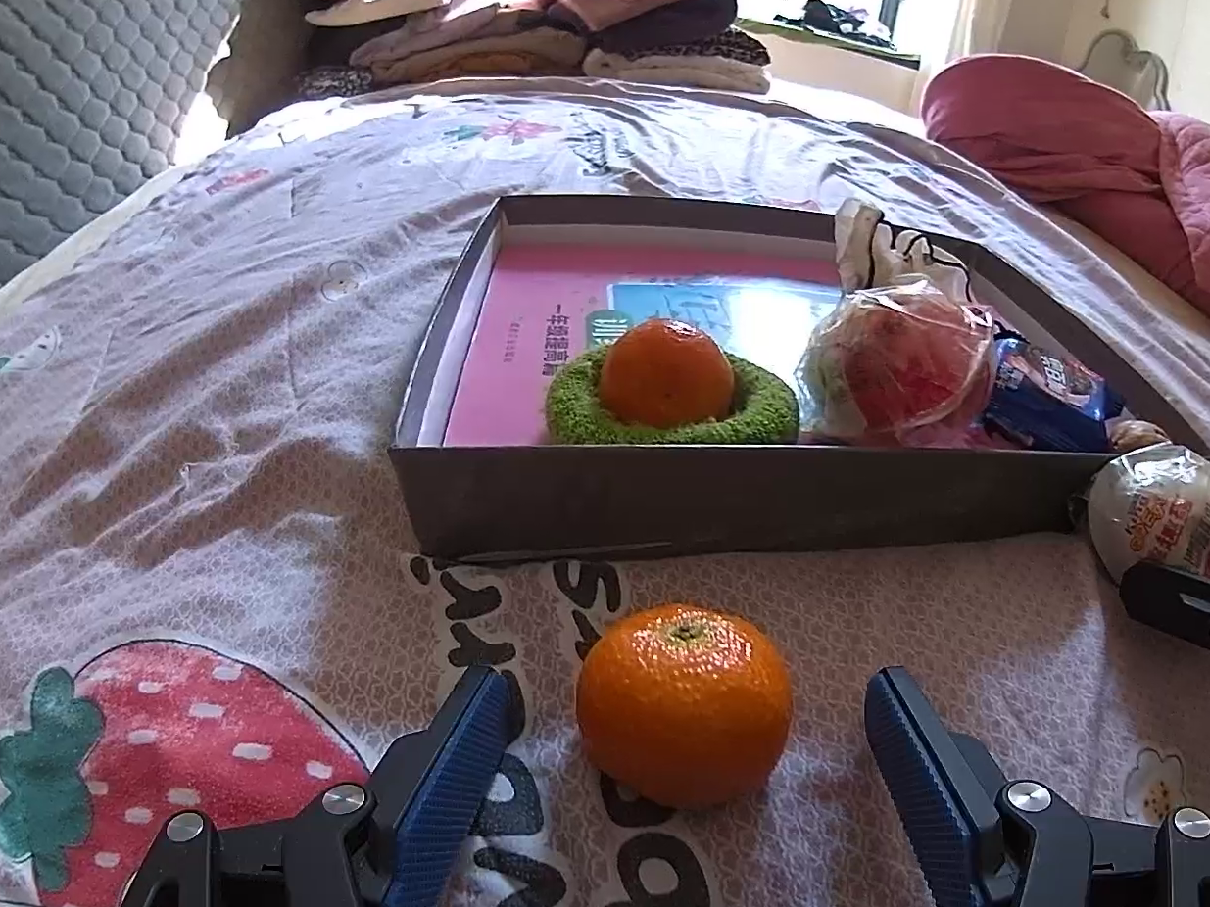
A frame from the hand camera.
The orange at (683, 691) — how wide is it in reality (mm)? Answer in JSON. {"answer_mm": 39}
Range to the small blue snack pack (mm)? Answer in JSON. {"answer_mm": 195}
